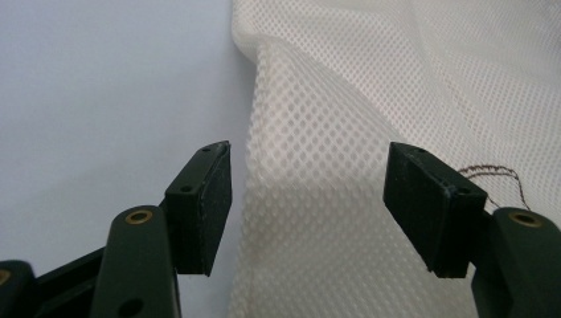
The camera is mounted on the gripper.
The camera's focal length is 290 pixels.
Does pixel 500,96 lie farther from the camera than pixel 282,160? Yes
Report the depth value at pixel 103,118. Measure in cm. I'd say 17.4cm.
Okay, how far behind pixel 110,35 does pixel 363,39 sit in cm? It's 3.3cm farther away.
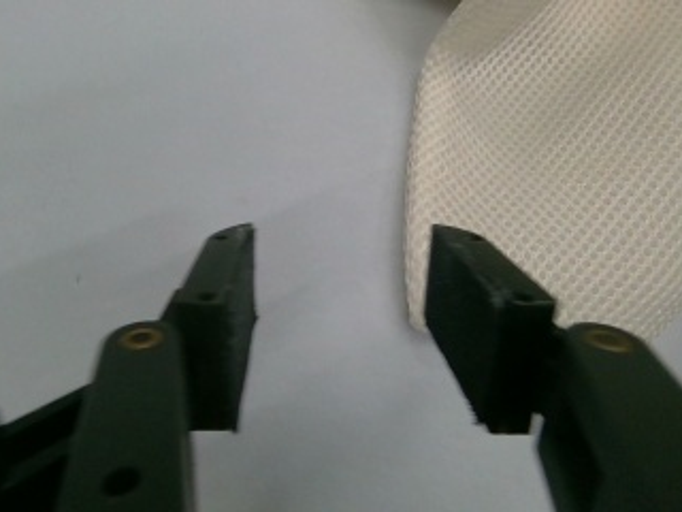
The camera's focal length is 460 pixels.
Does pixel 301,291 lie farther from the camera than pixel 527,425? Yes
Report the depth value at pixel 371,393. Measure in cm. I'd say 15.0cm.
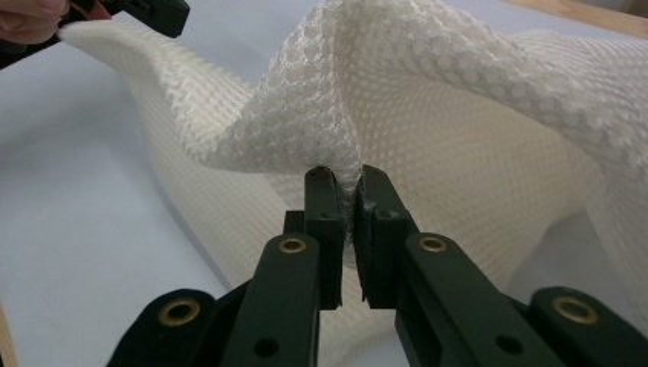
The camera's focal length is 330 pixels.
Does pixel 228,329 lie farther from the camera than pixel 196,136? No
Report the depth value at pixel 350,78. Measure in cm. I'd say 10.6cm.
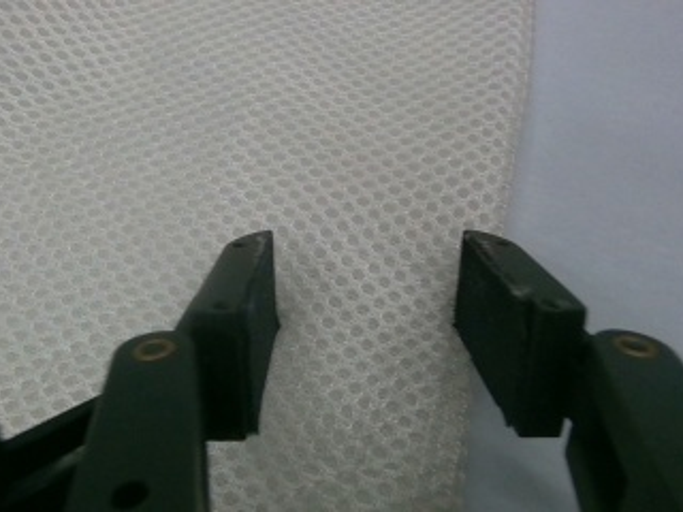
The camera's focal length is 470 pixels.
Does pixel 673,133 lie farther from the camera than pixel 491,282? Yes
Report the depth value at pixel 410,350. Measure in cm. I'd say 10.5cm.
